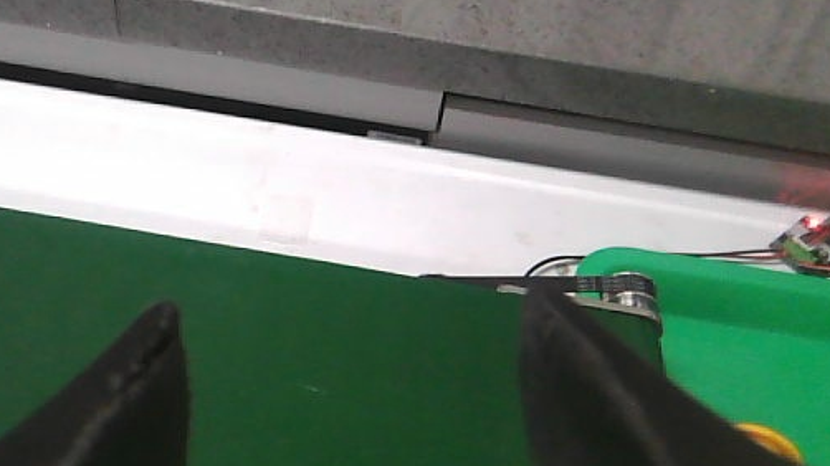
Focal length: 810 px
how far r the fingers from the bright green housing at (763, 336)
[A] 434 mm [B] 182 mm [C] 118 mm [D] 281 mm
[A] 434 mm
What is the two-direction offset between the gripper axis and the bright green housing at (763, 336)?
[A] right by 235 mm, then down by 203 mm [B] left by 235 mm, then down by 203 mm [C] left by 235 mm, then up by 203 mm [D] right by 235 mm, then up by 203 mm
[A] right by 235 mm, then down by 203 mm
